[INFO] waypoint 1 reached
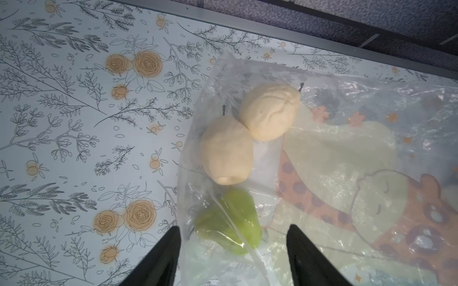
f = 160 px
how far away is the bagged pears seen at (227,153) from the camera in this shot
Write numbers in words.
Eighteen centimetres

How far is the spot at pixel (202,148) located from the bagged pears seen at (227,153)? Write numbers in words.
Three centimetres

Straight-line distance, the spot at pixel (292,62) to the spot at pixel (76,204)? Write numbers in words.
Thirty-nine centimetres

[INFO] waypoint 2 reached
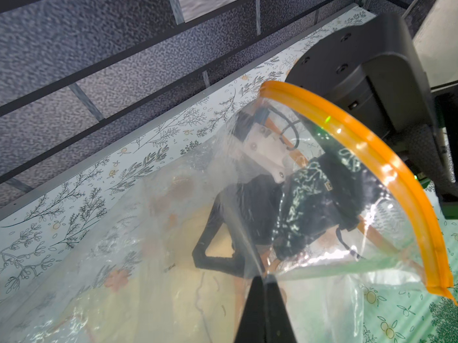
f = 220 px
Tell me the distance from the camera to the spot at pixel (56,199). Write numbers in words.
Thirty-eight centimetres

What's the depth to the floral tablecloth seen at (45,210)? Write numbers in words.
Thirty-seven centimetres

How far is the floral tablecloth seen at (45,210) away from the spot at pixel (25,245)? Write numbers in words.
Five centimetres

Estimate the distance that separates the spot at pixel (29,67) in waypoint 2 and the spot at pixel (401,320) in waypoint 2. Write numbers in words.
Fifty-four centimetres

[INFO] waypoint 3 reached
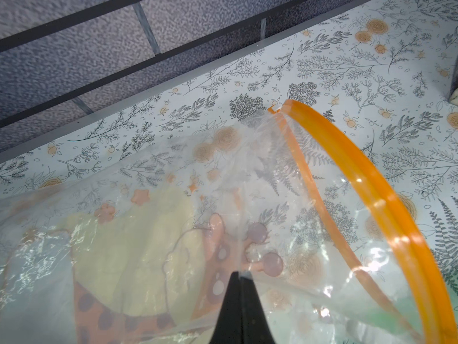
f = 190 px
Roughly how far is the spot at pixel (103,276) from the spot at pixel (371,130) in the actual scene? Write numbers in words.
Forty-two centimetres

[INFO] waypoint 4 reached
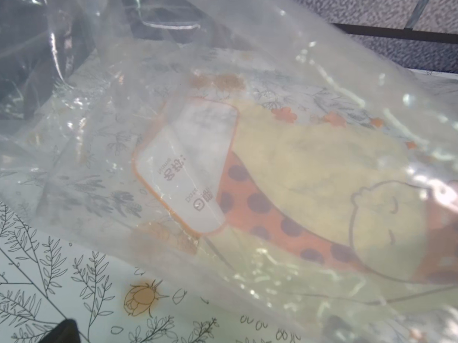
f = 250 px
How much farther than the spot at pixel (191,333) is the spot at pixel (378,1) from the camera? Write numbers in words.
Twenty-two centimetres

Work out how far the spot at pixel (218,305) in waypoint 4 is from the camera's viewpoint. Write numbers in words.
Fifteen centimetres

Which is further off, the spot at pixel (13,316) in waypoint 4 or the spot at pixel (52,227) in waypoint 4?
The spot at pixel (52,227) in waypoint 4

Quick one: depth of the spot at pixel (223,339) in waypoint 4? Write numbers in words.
Fourteen centimetres

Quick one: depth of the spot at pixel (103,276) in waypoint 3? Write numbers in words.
Twenty-four centimetres

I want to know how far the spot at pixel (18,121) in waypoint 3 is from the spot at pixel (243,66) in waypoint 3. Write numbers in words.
Thirty-seven centimetres

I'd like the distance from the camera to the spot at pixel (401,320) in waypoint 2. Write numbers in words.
Twenty-five centimetres

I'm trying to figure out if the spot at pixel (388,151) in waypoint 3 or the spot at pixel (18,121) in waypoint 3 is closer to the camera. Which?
The spot at pixel (388,151) in waypoint 3

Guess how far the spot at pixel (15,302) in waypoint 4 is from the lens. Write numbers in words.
Fourteen centimetres

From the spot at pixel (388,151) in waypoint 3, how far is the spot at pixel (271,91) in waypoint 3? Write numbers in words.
Twenty centimetres

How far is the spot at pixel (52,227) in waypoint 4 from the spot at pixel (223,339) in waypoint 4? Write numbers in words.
Fourteen centimetres

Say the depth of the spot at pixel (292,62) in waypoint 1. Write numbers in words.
Thirty centimetres

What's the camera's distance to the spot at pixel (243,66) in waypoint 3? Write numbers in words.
Thirty-five centimetres

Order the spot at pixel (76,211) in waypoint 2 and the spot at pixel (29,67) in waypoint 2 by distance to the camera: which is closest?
The spot at pixel (29,67) in waypoint 2

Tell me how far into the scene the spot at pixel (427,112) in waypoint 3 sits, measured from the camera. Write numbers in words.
Twenty-nine centimetres

